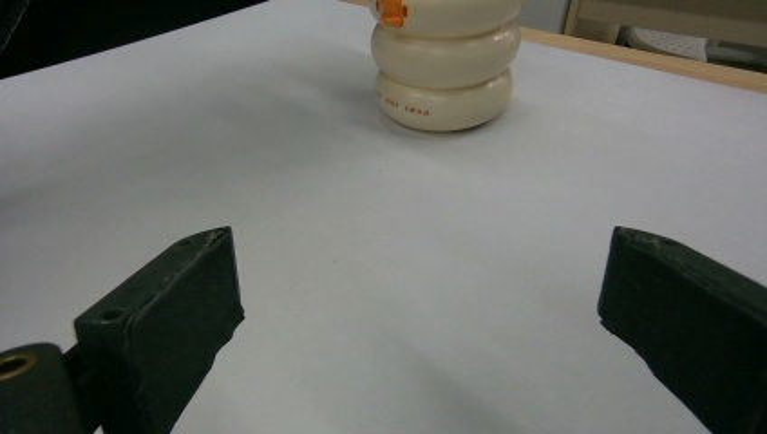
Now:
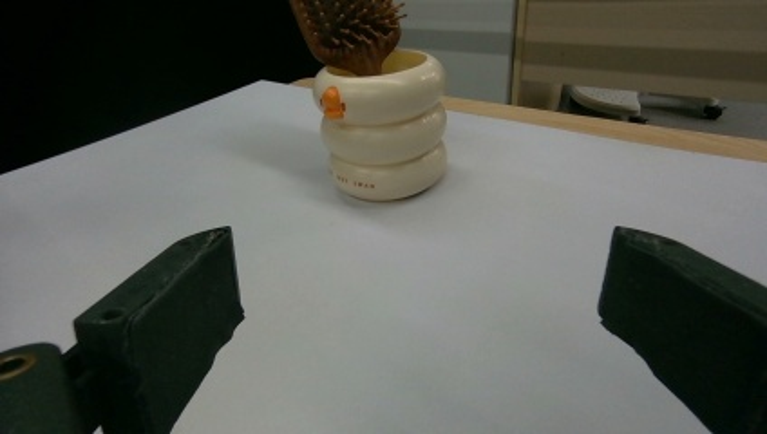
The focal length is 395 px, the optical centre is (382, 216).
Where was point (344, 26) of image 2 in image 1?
out of view
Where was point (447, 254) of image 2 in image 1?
[509, 196]
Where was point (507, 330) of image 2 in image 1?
[579, 288]
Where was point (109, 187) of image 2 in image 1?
[134, 95]
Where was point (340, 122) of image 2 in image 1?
[398, 31]
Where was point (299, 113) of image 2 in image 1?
[339, 29]
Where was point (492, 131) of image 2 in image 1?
[561, 63]
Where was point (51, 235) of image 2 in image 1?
[74, 142]
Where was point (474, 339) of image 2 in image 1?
[541, 294]
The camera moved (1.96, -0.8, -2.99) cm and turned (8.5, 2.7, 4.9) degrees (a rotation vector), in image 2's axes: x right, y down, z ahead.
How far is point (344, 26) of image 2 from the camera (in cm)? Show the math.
Same point in image 1: out of view, so can't triangulate
Depth by eye ≈ 28.9 cm
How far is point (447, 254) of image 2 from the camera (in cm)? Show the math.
Same point in image 1: (509, 196)
Lens distortion: small
Corrected for the turn = (509, 196) rotated by (-8.5, -2.7, -4.9) degrees = (489, 245)
Disparity in x = 489 - 447 = 42 px
Pixels from centre = 489 - 382 = 107 px
Depth = (focal length · move right - pixels from centre · move ahead) / disparity = (395 · 1.96 - 107 · (-2.99)) / 42 = (774.2 - (-319.93)) / 42 = 1094.13 / 42 = 26.1 cm
